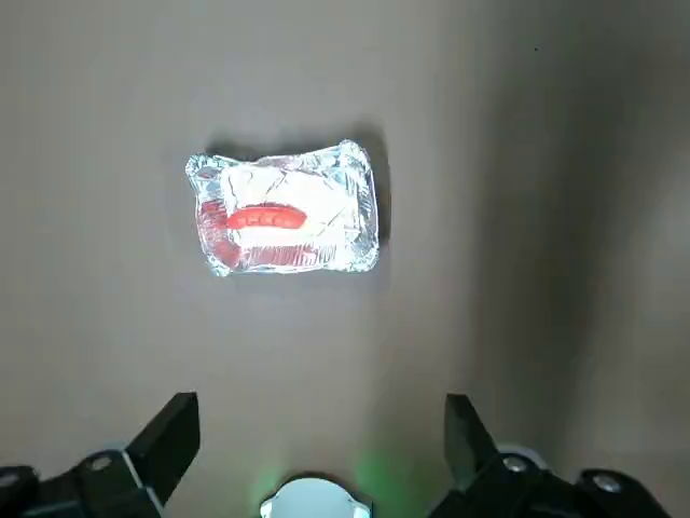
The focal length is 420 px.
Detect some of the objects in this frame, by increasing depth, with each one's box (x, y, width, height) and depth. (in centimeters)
- aluminum foil tray: [185, 140, 193, 136]; 53.6 cm
- red sausage: [227, 204, 79, 26]; 53.6 cm

